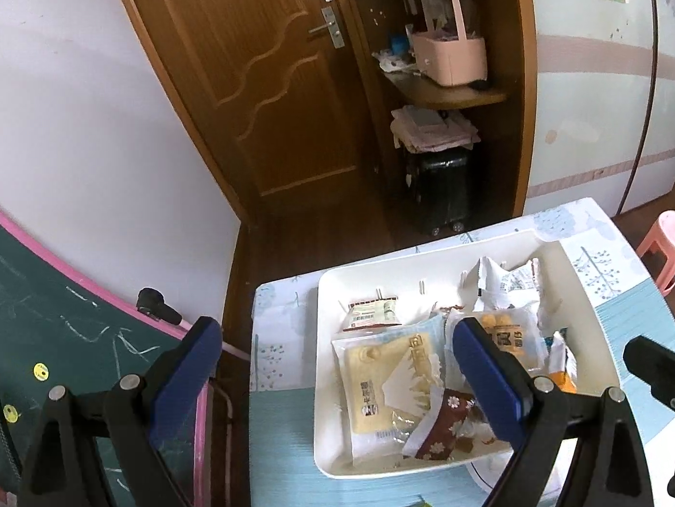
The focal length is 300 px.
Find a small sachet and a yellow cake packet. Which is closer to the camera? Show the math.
Small sachet: at (372, 315), depth ~ 35.5 cm
Yellow cake packet: at (380, 380), depth ~ 27.9 cm
Compare the depths: 27.9 < 35.5
Answer: yellow cake packet
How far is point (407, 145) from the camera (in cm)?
105.3
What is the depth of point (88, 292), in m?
0.40
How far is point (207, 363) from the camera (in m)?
0.09
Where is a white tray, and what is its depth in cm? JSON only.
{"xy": [324, 399], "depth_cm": 26.9}
